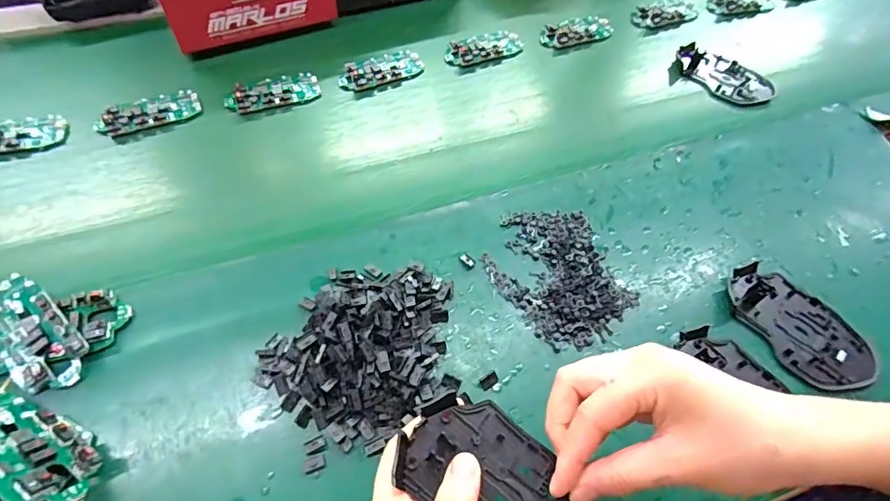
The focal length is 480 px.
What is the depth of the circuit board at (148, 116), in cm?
48.6
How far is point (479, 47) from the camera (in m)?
0.571
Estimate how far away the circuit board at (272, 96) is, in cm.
51.1
